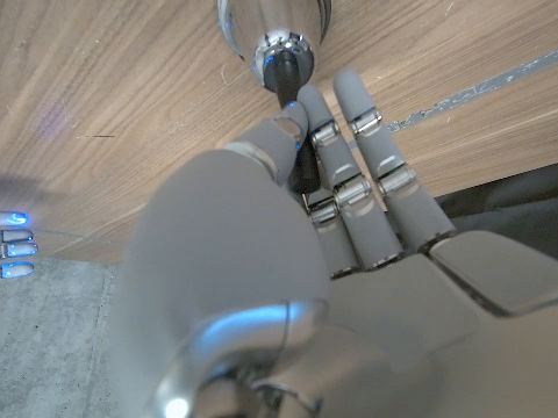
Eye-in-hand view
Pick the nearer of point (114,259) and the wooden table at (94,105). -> the wooden table at (94,105)
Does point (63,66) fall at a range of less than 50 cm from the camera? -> yes
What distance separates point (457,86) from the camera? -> 24.0 cm
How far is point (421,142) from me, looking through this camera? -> 32.1 cm
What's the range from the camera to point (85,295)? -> 78.1 cm
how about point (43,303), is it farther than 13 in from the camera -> yes
